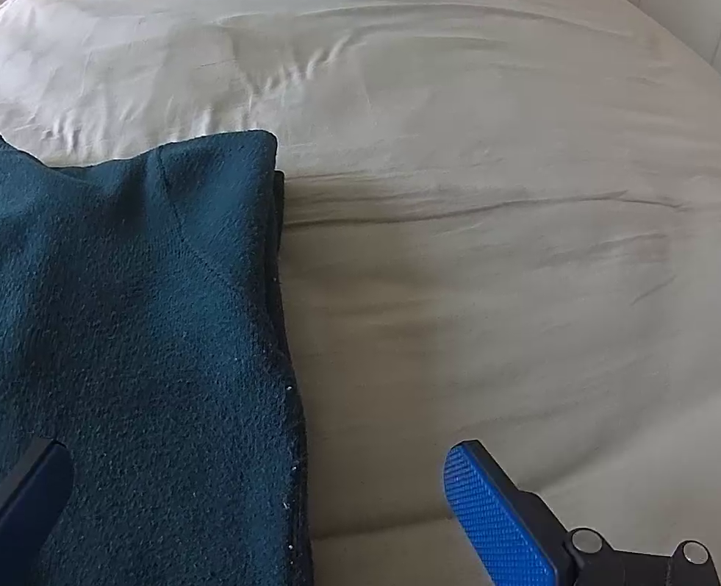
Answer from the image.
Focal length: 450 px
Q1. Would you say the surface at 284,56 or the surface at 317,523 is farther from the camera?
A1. The surface at 284,56

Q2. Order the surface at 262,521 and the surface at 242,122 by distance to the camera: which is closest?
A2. The surface at 262,521

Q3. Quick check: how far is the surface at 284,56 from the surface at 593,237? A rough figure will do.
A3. ~29cm

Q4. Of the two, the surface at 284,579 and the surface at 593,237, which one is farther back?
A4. The surface at 593,237

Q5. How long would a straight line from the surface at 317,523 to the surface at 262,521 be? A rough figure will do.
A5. ~3cm

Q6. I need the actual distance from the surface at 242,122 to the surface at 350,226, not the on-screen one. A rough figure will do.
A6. ~13cm

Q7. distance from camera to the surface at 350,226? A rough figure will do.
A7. ~25cm

